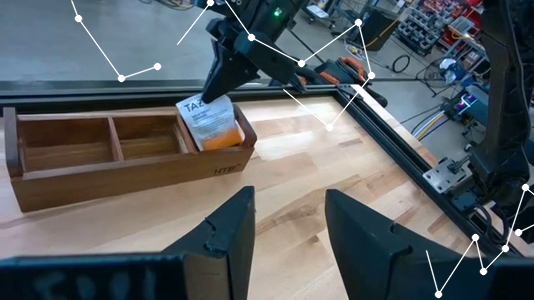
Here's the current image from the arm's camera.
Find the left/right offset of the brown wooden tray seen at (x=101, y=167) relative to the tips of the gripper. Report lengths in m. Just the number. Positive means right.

-0.169

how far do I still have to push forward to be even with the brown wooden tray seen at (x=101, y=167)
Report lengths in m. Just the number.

0.136

